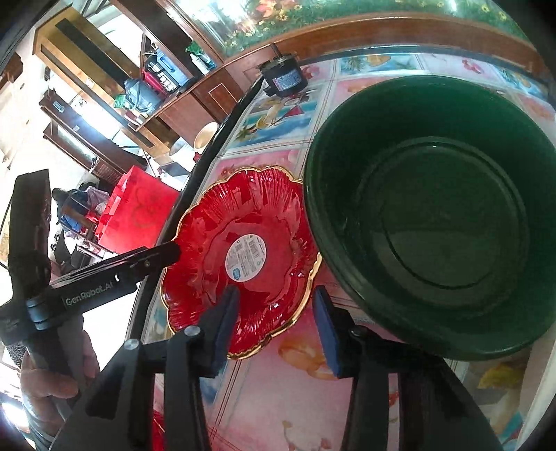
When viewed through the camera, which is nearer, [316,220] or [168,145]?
[316,220]

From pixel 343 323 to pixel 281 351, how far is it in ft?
0.253

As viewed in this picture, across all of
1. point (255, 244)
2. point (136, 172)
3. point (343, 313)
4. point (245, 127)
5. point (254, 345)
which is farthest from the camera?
point (136, 172)

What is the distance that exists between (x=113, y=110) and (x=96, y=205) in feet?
4.967

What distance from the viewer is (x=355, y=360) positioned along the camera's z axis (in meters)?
0.063

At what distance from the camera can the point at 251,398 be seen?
130 millimetres

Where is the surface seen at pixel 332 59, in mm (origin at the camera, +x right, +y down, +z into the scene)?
(106, -329, 291)

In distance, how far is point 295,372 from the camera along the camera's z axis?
12.6 cm

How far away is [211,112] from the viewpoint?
1.107m

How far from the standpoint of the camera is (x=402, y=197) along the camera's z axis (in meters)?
0.141

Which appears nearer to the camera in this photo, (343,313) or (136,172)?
(343,313)

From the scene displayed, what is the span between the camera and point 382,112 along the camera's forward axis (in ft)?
0.453

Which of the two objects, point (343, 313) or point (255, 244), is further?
point (255, 244)

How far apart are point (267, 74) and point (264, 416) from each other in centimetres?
41.8

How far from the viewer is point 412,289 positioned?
0.373ft

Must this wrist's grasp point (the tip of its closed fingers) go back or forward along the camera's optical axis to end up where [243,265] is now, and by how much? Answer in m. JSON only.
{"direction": "forward", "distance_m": 0.047}

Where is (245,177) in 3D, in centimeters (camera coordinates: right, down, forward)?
(-2.8, -5.3, 19.0)

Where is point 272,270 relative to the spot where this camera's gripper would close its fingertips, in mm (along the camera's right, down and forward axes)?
(-4, -10, 30)

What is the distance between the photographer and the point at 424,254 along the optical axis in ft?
0.388

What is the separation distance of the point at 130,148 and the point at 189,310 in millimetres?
3930

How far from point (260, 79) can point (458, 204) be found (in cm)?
43.5

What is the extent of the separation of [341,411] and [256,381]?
6.8 centimetres

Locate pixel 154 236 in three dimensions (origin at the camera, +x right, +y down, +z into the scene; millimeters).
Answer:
(-317, 4, 494)

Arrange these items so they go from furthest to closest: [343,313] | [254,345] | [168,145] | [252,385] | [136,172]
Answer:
[168,145] > [136,172] > [252,385] > [254,345] > [343,313]

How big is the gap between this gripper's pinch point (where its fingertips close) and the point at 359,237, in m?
0.069

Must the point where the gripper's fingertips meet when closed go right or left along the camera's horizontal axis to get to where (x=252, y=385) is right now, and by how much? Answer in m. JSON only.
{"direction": "left", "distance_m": 0.020}

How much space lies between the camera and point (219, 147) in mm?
310
